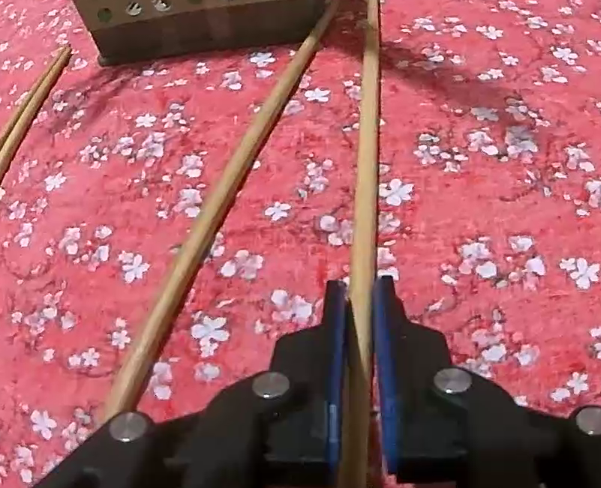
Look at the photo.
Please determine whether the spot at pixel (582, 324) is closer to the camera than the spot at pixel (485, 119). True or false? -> True
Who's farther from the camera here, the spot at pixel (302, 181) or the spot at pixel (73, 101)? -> The spot at pixel (73, 101)
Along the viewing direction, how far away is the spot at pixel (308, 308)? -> 5.3 inches
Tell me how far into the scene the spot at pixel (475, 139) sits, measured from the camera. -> 6.2 inches
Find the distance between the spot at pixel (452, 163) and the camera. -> 6.0 inches
